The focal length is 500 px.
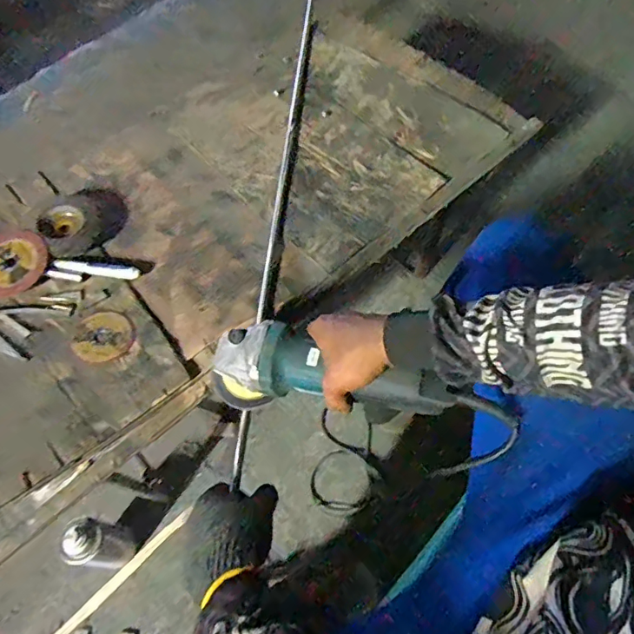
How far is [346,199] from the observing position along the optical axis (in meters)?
0.72

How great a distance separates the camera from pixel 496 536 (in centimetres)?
42.8

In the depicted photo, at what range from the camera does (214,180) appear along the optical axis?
2.396 feet

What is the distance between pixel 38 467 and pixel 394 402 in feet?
1.19

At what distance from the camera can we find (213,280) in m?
0.66

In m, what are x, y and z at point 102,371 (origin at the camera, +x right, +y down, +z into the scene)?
(-0.247, 0.063, 0.581)

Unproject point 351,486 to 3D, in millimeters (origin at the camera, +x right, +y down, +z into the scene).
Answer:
(62, 308, 914)

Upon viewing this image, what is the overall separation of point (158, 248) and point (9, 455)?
30.1cm

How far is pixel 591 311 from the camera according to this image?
1.136 ft

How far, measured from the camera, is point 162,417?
57.9 centimetres

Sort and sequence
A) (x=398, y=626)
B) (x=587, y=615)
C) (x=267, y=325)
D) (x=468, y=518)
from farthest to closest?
(x=267, y=325) → (x=468, y=518) → (x=398, y=626) → (x=587, y=615)

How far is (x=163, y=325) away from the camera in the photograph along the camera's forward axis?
61.8 centimetres

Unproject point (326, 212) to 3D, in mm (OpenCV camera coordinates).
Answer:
(14, -146, 704)

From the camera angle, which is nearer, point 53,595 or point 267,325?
point 267,325

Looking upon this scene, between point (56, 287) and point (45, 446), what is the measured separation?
202mm

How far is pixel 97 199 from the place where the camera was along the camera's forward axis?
691mm

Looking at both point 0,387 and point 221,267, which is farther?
point 221,267

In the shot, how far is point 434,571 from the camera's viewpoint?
1.375ft

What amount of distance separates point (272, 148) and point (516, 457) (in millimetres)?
555

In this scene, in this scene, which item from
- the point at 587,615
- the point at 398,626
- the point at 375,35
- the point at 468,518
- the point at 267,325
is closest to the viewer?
the point at 587,615

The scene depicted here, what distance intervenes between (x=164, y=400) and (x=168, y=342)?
0.233ft

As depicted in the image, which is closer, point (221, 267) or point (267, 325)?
point (267, 325)

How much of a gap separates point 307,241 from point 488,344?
13.66 inches
